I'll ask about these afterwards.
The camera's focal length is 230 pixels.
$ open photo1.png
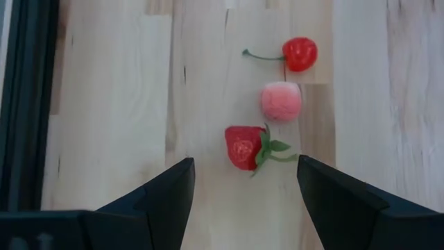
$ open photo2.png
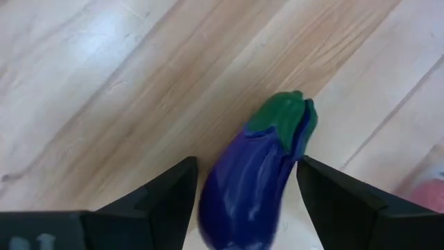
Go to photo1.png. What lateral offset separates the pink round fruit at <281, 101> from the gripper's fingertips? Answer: right: 2.9 cm
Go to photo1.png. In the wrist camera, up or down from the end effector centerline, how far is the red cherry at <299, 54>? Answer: up: 5.0 cm
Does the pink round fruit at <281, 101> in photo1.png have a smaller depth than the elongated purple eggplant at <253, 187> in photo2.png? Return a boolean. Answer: false
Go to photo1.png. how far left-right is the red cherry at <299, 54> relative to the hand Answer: right: 4.4 cm
